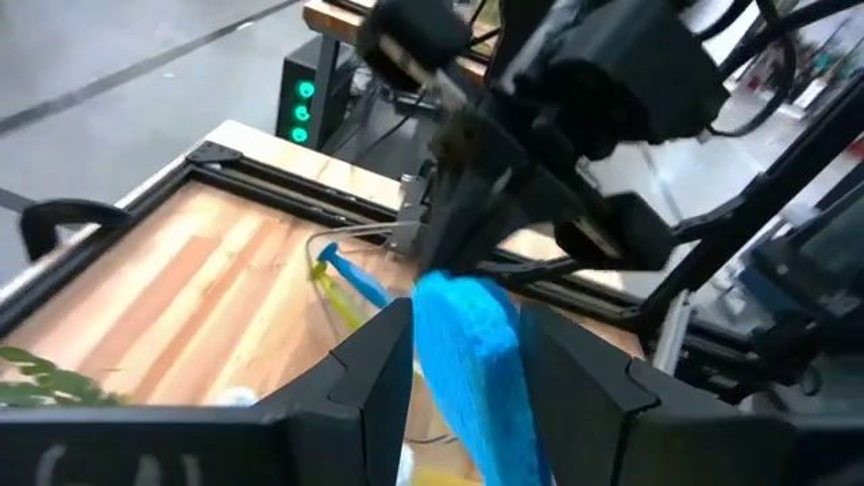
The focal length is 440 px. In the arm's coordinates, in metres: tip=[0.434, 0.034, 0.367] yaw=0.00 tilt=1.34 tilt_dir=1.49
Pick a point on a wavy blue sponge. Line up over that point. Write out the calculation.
Wavy blue sponge: at (466, 315)
Spot straight below the gripper: (471, 330)
Error right in the image ≈ 0.000 m
Error up in the image ≈ 0.006 m
Image right, in the arm's axes = (cos(yaw), sin(yaw)) = (cos(0.00), sin(0.00)) = (1.000, 0.000)
Image up, in the arm's axes = (-sin(yaw), cos(yaw)) = (0.000, 1.000)
Move = error right × image right + error up × image up = 0.000 × (1.000, 0.000) + 0.006 × (0.000, 1.000) = (0.000, 0.006) m
Goal = tip + move = (0.434, 0.034) + (0.000, 0.006) = (0.434, 0.040) m
Distance to move = √(0.000² + 0.006²) = 0.006 m
Already lined up (within 0.02 m)? 0.006 < 0.02, so yes
